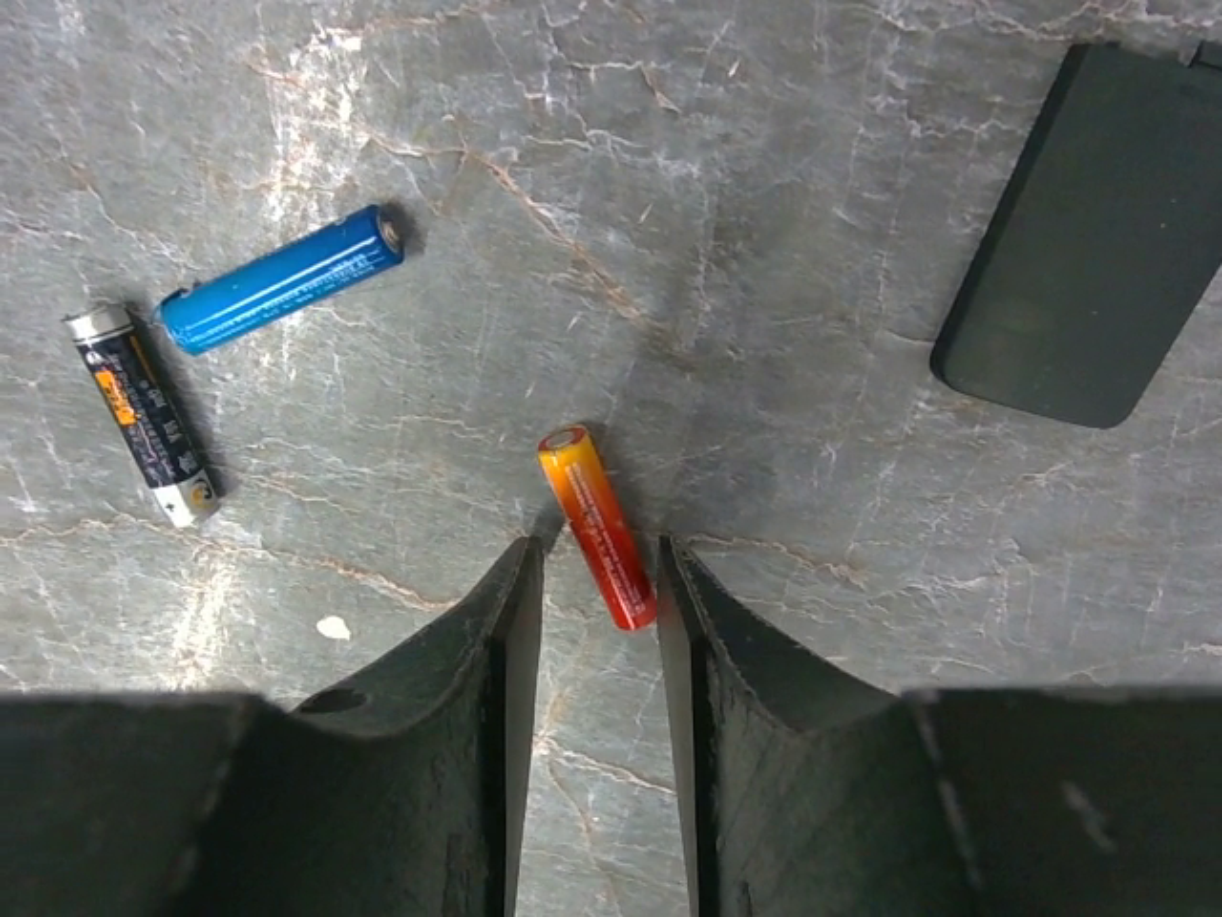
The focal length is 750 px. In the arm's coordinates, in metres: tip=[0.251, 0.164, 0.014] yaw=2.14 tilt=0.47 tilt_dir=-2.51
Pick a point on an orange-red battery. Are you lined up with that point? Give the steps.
Orange-red battery: pixel (569, 463)
Going straight down, the gripper lands at: (596, 551)
Offset right in the picture ≈ -0.005 m
Offset up in the picture ≈ 0.022 m
Picture right, in the arm's axes = (cos(yaw), sin(yaw)) = (cos(2.14), sin(2.14)) = (-0.539, 0.842)
Picture up, in the arm's axes = (-sin(yaw), cos(yaw)) = (-0.842, -0.539)
Move = offset right * picture right + offset up * picture up = -0.005 * (-0.539, 0.842) + 0.022 * (-0.842, -0.539) = (-0.016, -0.016) m
Target = tip + move = (0.251, 0.164) + (-0.016, -0.016) = (0.235, 0.148) m
Length of the move = sqrt((-0.016)^2 + (-0.016)^2) = 0.023 m
Lined up (within 0.02 m)? 0.023 >= 0.02, so no
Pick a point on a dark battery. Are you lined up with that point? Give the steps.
Dark battery: pixel (104, 333)
Going straight down, the gripper lands at: (596, 551)
Offset right in the picture ≈ -0.085 m
Offset up in the picture ≈ 0.046 m
Picture right, in the arm's axes = (cos(yaw), sin(yaw)) = (cos(2.14), sin(2.14)) = (-0.539, 0.842)
Picture up, in the arm's axes = (-sin(yaw), cos(yaw)) = (-0.842, -0.539)
Move = offset right * picture right + offset up * picture up = -0.085 * (-0.539, 0.842) + 0.046 * (-0.842, -0.539) = (0.007, -0.096) m
Target = tip + move = (0.251, 0.164) + (0.007, -0.096) = (0.258, 0.068) m
Length of the move = sqrt(0.007^2 + (-0.096)^2) = 0.096 m
Lined up (within 0.02 m)? 0.096 >= 0.02, so no
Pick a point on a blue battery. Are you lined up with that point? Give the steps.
Blue battery: pixel (358, 247)
Going straight down, the gripper lands at: (596, 551)
Offset right in the picture ≈ -0.038 m
Offset up in the picture ≈ 0.060 m
Picture right, in the arm's axes = (cos(yaw), sin(yaw)) = (cos(2.14), sin(2.14)) = (-0.539, 0.842)
Picture up, in the arm's axes = (-sin(yaw), cos(yaw)) = (-0.842, -0.539)
Move = offset right * picture right + offset up * picture up = -0.038 * (-0.539, 0.842) + 0.060 * (-0.842, -0.539) = (-0.030, -0.064) m
Target = tip + move = (0.251, 0.164) + (-0.030, -0.064) = (0.221, 0.100) m
Length of the move = sqrt((-0.030)^2 + (-0.064)^2) = 0.071 m
Lined up (within 0.02 m)? 0.071 >= 0.02, so no
